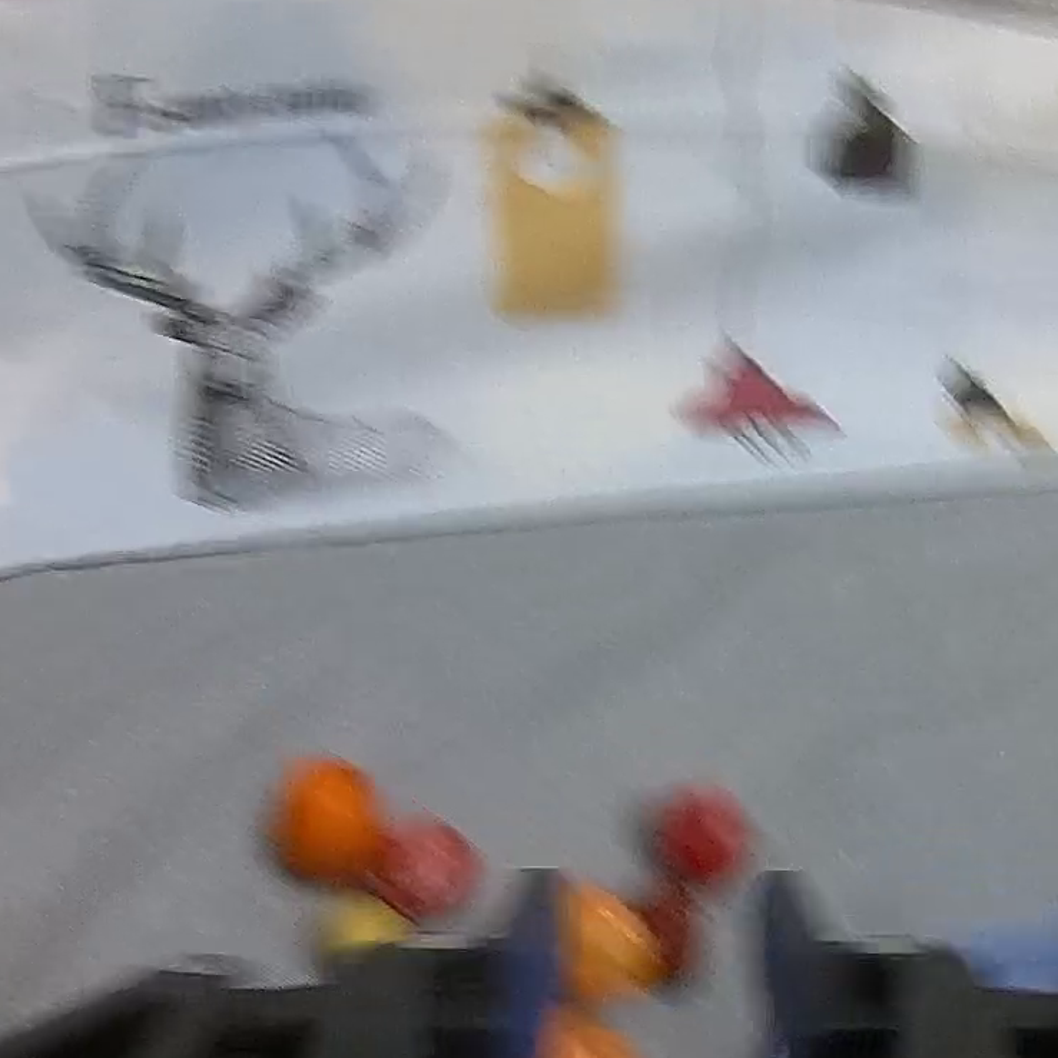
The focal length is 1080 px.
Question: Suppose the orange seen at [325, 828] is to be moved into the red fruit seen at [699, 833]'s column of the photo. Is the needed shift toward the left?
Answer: no

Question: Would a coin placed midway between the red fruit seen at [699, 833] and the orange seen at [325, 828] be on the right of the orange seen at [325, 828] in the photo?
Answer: yes

